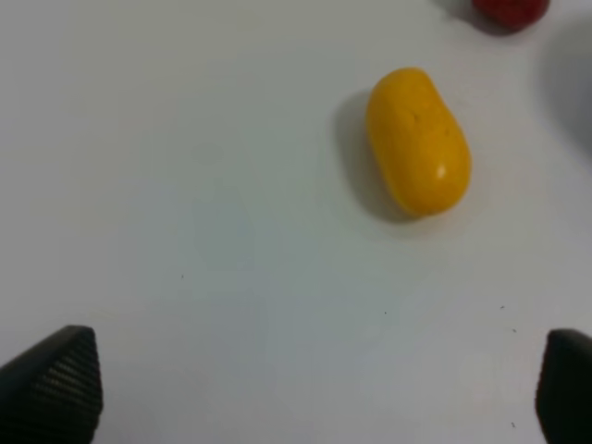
How far the fingers are from the mango at 420,148?
A) 25.8 cm B) 54.8 cm C) 116.7 cm D) 12.1 cm
Answer: A)
